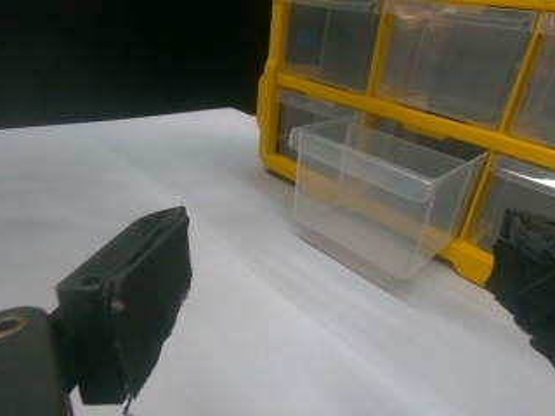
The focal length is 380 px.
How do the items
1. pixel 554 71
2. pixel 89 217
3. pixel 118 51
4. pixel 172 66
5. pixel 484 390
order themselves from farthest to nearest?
1. pixel 172 66
2. pixel 118 51
3. pixel 89 217
4. pixel 554 71
5. pixel 484 390

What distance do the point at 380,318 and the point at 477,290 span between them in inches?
3.79

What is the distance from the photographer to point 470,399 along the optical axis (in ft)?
0.677

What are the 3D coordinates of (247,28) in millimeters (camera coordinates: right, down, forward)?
(-55, -334, 703)

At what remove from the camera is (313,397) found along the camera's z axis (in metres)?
0.203

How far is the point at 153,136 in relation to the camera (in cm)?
56.1

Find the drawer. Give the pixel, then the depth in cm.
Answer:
[382,196], 25.2 cm

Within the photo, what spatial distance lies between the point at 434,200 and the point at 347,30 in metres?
0.200

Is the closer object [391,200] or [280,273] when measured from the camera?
[391,200]

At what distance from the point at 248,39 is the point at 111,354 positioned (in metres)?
0.731

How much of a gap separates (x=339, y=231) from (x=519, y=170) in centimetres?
13.9

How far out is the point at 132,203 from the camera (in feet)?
1.239

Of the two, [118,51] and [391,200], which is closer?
[391,200]

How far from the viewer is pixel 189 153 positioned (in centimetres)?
50.9

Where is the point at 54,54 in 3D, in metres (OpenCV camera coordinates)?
(-0.303, -0.210, 0.533)

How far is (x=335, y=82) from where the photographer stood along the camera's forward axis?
0.372 meters

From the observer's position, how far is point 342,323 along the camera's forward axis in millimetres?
254

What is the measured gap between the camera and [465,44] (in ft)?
0.898
